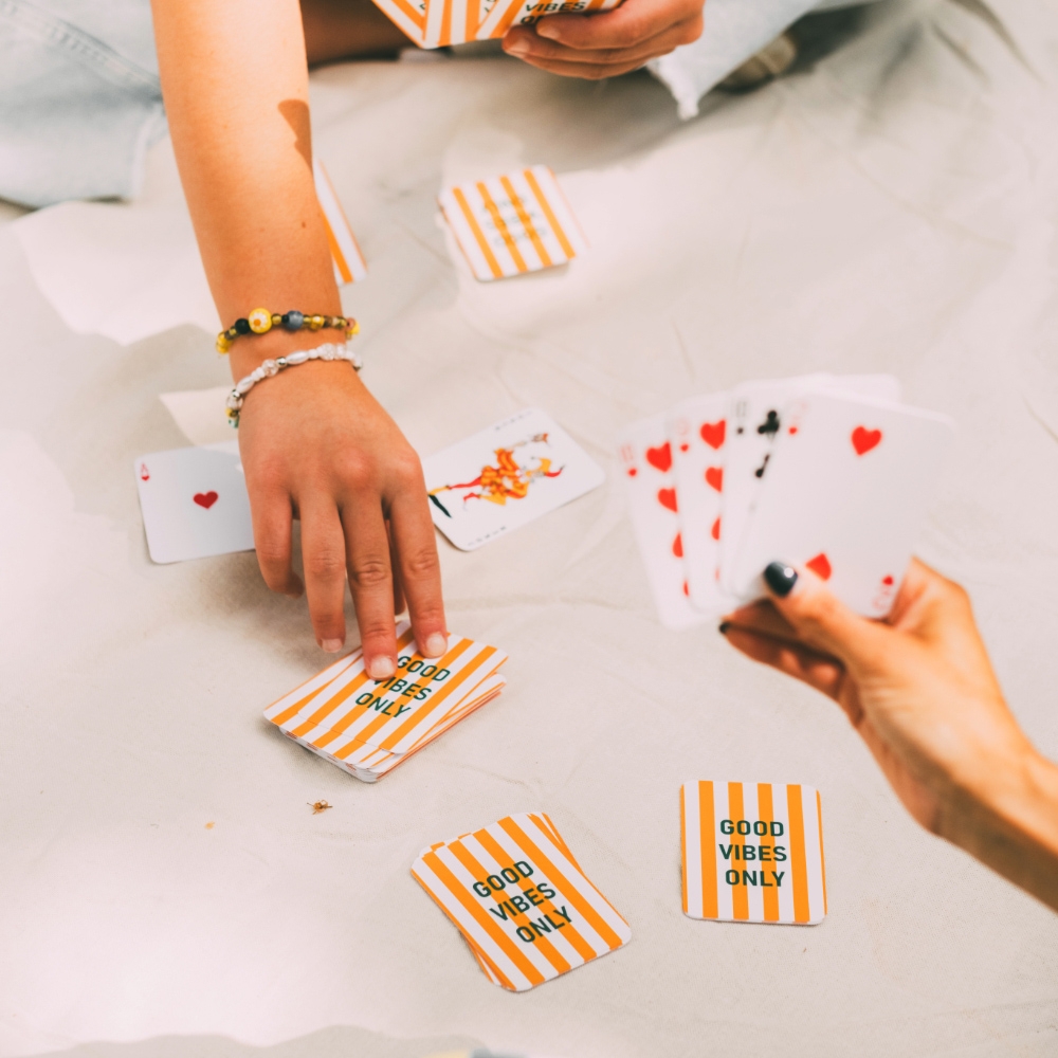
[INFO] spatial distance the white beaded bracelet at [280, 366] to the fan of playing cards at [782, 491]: 23.3 centimetres
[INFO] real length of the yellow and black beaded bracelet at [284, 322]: 6.3 centimetres
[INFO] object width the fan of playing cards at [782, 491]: 12.6 centimetres
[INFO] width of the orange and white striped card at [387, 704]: 5.1 centimetres
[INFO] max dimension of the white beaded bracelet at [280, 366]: 6.1 centimetres
